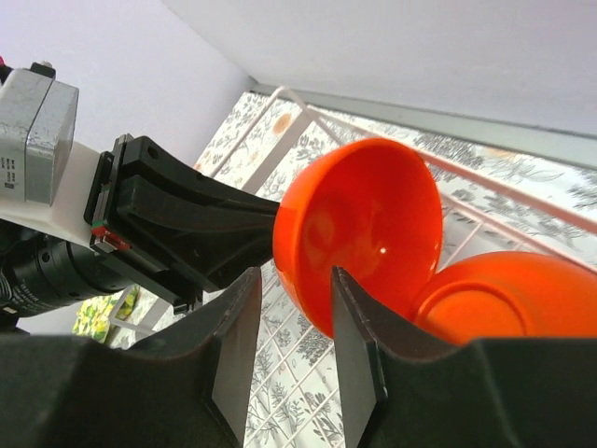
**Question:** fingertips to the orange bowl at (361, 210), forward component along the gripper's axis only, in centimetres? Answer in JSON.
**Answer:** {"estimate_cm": 7.7}

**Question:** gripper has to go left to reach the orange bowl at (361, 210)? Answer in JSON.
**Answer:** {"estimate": false}

